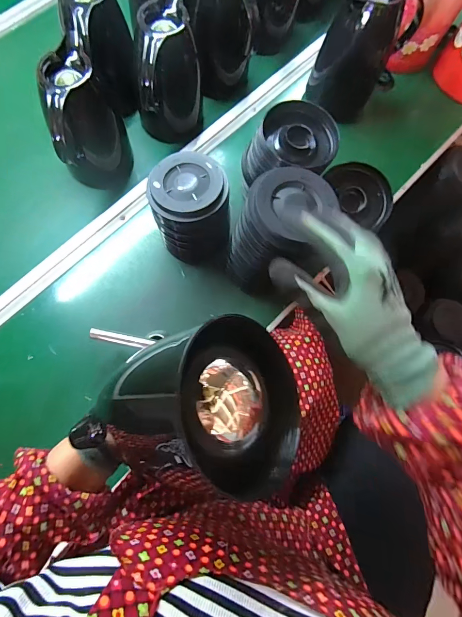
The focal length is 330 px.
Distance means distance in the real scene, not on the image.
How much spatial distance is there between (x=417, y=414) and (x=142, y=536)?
0.236 meters

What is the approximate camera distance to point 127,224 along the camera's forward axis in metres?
0.613

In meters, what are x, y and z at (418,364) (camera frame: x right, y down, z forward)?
(0.146, 0.043, 0.276)

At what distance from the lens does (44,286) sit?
0.564 meters

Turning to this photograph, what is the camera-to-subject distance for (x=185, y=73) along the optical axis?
54.8cm

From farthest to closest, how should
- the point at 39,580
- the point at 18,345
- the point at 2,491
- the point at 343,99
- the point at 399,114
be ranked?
the point at 399,114, the point at 343,99, the point at 18,345, the point at 2,491, the point at 39,580

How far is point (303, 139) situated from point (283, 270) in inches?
13.48

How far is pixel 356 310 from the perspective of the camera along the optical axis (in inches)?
10.99

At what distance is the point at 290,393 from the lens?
298mm

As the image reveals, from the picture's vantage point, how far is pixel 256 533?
354mm

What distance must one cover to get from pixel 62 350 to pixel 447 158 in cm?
84.2

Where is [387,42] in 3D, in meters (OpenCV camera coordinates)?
(0.269, -0.463, 0.582)

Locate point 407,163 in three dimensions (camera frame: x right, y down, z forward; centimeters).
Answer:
(36.5, -30.5, 71.5)

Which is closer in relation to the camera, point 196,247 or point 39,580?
point 39,580

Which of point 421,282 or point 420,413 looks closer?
point 420,413

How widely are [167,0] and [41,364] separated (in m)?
0.625

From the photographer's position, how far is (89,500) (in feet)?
1.098

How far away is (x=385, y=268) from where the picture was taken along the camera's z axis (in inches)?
11.52

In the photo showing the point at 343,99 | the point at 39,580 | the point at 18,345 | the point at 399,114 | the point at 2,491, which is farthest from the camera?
the point at 399,114

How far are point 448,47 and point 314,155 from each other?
0.497 metres

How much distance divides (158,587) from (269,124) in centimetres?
56.2

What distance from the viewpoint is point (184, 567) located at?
0.813ft
